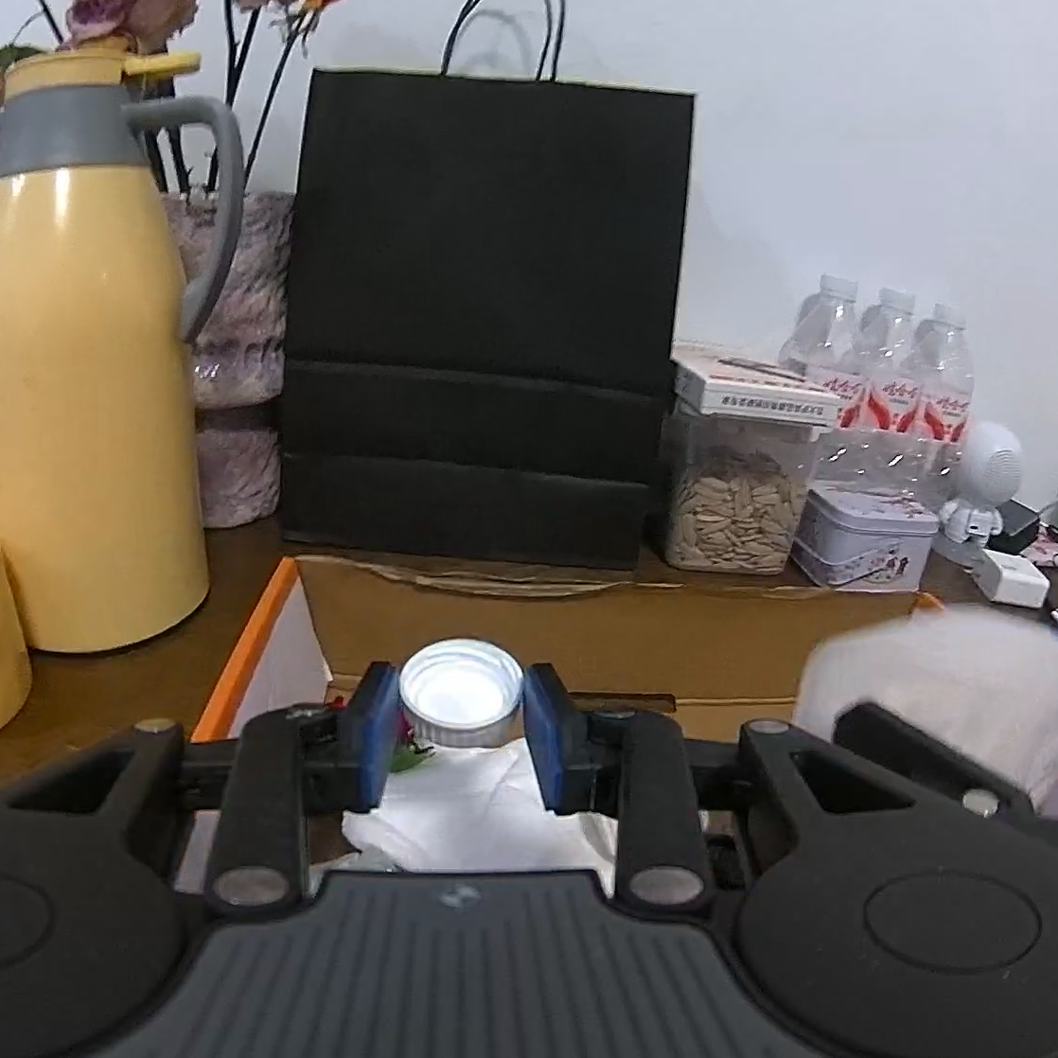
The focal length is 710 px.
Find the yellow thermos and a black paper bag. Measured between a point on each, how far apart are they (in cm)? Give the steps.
Yellow thermos: pixel (78, 399), depth ~ 29.7 cm
Black paper bag: pixel (480, 305), depth ~ 43.5 cm
Offset in the image plane ~ 21.0 cm
Depth offset = 43.5 - 29.7 = 13.8 cm
Total distance = sqrt(offset in the image plane**2 + depth offset**2) = sqrt(21.0**2 + 13.8**2) = 25.1 cm
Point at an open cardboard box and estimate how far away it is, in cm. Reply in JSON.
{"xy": [555, 636], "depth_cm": 32.7}
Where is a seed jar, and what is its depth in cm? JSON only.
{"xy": [735, 503], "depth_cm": 46.7}
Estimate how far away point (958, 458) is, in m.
0.527
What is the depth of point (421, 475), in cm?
47.2
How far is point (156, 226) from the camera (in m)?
0.313
